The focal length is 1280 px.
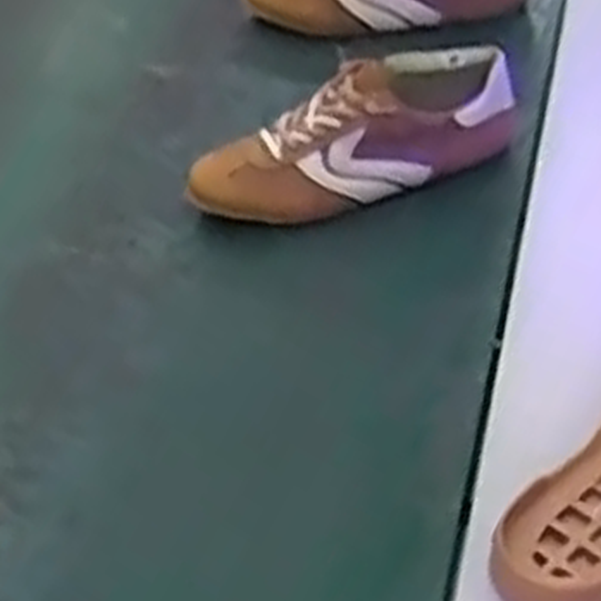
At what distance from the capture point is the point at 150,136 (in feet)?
3.86

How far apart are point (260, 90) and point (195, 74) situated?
0.09 m

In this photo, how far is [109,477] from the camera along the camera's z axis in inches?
34.06

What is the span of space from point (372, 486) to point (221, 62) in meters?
0.59

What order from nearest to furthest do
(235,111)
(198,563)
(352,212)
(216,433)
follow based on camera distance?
(198,563) → (216,433) → (352,212) → (235,111)

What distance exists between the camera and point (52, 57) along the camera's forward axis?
51.91 inches

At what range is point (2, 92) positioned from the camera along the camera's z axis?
52.47 inches

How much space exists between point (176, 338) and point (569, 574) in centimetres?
35.7

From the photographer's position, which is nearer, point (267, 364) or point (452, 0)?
point (267, 364)

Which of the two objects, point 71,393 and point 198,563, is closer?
point 198,563

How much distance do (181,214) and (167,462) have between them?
0.29 meters

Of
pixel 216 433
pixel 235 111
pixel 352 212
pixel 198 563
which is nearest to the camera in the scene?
pixel 198 563

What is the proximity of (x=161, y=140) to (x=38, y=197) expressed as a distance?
4.83 inches

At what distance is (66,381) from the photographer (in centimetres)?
93.6

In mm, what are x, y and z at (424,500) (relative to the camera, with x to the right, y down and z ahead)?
(79, 127, 816)

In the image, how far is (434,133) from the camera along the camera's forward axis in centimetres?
106.7

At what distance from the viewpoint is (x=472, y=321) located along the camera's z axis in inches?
36.91

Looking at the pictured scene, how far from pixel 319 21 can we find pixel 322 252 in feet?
1.20

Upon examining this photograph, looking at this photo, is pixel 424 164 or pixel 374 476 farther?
pixel 424 164

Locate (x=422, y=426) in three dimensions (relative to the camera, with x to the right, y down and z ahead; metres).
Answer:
(0.083, 0.086, 0.874)

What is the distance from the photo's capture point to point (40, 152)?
4.030 feet

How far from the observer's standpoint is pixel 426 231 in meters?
1.03

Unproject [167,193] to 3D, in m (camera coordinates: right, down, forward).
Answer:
(-0.115, -0.092, 1.113)
